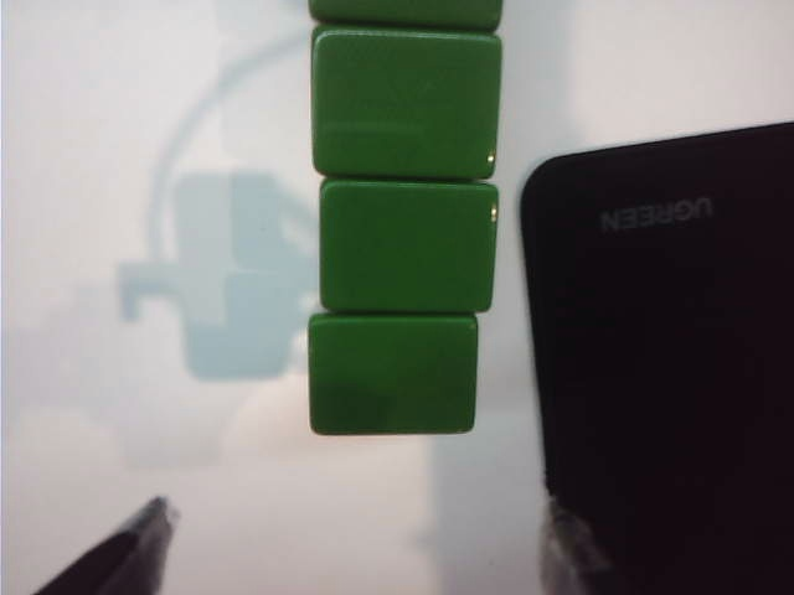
[request] Left or right of the claw is the dark phone at 660,242?
[reply] right
[request] Work out how far the dark phone at 660,242 is from the camera's viewpoint. (in centimeters) Roughly is fine.
[reply] 18 centimeters
